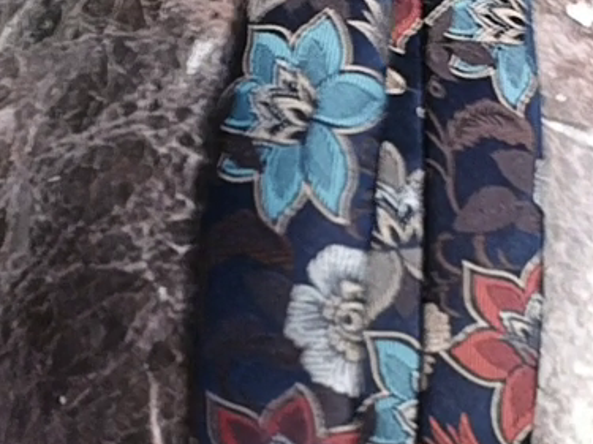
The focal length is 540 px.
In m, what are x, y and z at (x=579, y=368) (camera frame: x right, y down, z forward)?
(0.056, 0.029, 0.094)

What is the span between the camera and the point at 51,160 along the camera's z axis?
114 millimetres

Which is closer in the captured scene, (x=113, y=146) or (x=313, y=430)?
(x=313, y=430)

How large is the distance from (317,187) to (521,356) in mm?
48

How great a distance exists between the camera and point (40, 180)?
4.48 inches

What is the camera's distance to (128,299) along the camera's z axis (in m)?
0.11

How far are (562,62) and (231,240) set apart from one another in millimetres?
80

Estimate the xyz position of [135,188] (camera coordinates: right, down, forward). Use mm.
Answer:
(-34, -7, 111)

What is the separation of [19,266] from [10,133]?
0.105 feet

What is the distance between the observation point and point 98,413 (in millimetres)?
103

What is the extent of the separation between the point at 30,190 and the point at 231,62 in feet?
0.18

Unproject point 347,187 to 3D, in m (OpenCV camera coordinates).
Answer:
(0.009, -0.006, 0.097)

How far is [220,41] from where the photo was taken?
11.5cm

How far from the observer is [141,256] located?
0.11 metres

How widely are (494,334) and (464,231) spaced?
0.064ft

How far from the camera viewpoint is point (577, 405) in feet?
0.30

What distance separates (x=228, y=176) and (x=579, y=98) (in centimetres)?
7.6

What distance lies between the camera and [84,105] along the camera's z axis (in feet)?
0.38

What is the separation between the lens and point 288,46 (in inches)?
4.12

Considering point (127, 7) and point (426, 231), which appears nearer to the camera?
point (426, 231)

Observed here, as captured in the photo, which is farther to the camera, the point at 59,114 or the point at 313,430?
the point at 59,114
